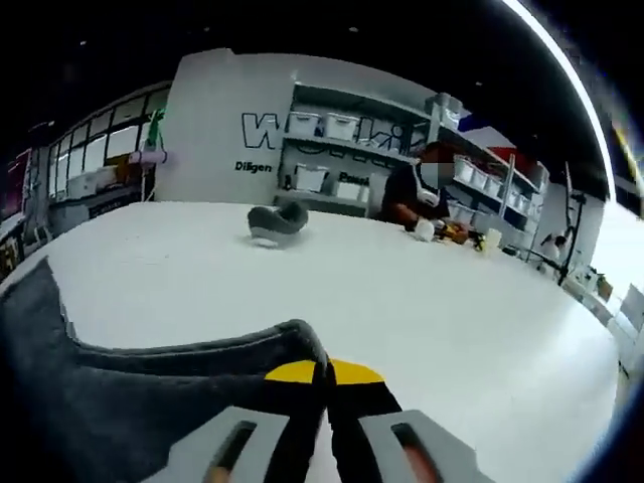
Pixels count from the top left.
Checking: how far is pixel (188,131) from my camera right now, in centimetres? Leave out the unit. 183.0
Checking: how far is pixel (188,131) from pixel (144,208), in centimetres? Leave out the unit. 194.6
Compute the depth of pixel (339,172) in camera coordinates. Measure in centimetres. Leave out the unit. 241.7
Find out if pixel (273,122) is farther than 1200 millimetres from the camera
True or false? True
